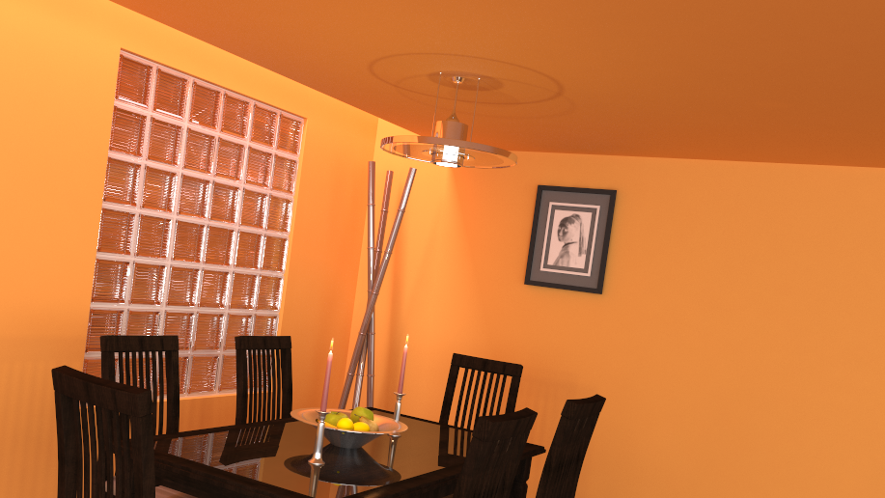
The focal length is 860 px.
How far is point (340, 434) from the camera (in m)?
2.405
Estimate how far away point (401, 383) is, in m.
2.657
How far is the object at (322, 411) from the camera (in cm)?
216.8
